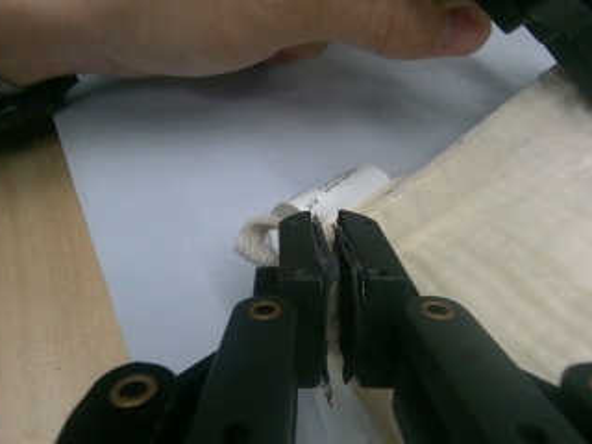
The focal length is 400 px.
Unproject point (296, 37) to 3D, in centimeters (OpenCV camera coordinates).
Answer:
(0.0, -5.4, 11.7)

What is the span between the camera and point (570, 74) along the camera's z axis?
0.129 m

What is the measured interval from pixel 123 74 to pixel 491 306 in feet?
0.463

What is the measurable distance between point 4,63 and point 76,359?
0.105 m

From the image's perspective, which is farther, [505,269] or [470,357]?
[505,269]

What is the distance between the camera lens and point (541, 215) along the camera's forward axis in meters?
0.105

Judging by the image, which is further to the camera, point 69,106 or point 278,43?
point 69,106

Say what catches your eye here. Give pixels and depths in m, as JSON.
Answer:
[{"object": "white label", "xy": [339, 187], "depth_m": 0.108}]

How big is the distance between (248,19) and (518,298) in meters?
0.100

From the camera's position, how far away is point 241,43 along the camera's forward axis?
4.71 inches

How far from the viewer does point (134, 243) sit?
0.133 m

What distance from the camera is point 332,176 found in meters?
0.144

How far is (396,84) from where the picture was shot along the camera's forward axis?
0.539 ft

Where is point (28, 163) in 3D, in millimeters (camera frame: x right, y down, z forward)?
(-115, -25, 171)

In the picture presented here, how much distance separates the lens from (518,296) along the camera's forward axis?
0.303 ft

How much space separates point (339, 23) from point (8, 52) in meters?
0.112

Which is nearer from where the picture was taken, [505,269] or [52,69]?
[505,269]

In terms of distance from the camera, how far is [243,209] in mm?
140
